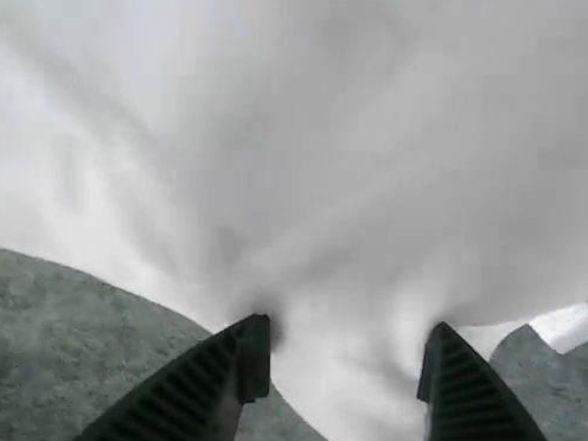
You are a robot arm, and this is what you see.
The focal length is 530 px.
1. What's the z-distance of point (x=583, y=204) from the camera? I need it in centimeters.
12.7 centimeters
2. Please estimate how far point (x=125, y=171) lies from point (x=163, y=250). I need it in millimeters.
22 millimeters
